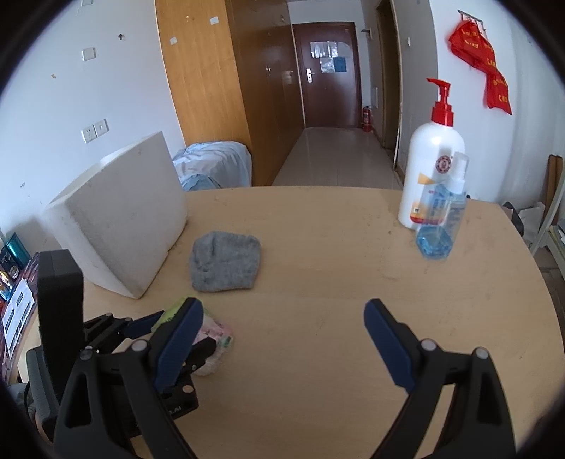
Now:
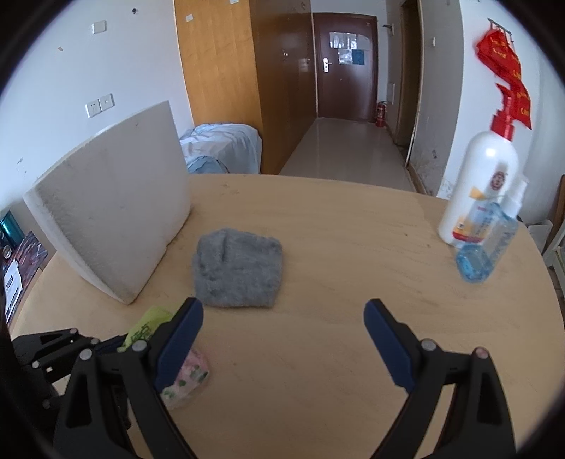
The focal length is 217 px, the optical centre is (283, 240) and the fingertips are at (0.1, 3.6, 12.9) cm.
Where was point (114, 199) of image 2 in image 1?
[125, 212]
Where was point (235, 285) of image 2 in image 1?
[223, 273]
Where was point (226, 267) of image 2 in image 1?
[215, 260]
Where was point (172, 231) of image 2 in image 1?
[172, 238]
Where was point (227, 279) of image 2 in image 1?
[216, 269]
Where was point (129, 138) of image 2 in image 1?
[133, 164]
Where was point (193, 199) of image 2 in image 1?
[188, 212]
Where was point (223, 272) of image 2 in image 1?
[213, 264]
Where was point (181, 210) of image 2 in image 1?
[178, 221]
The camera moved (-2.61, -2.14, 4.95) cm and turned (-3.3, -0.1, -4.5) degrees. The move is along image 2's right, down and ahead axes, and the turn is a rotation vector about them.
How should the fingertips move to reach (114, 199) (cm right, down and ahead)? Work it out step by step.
Same point in image 1: (125, 212)
Lens distortion: significant, but it mostly cancels in the depth
Without the rotation = (125, 212) rotated by (3.3, 0.1, 4.5) degrees = (127, 187)
Disparity in x = 127 - 114 = 13 px
Pixels from centre = 127 - 283 = -156 px
Depth = (focal length * move right - pixels from centre * move ahead) / disparity = (217 * (-2.61) - (-156) * 4.95) / 13 = (-566.37 - (-772.2)) / 13 = 205.83 / 13 = 15.8 cm
Right of the camera ~ -16.1 cm
Down from the camera ~ -3.9 cm
Offset = (right, down, depth) - fingertips = (-16.1, -3.9, 15.8) - (0.1, 3.6, 12.9) = (-16.2, -7.5, 2.9) cm
Between the fingers? no
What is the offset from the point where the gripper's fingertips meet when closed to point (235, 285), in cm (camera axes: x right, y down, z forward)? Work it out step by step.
Same point in image 1: (223, 273)
Lens distortion: small
Without the rotation = (223, 273) rotated by (3.3, 0.1, 4.5) degrees = (222, 256)
Disparity in y = 256 - 285 = -29 px
Pixels from centre = 256 - 240 = 16 px
Depth = (focal length * move down - pixels from centre * move ahead) / disparity = (217 * (-2.14) - 16 * 4.95) / (-29) = (-464.38 - 79.2) / (-29) = -543.58 / (-29) = 18.7 cm
Right of the camera ~ -4.3 cm
Down from the camera ~ 4.0 cm
Offset = (right, down, depth) - fingertips = (-4.3, 4.0, 18.7) - (0.1, 3.6, 12.9) = (-4.4, 0.4, 5.8) cm
Between the fingers? no
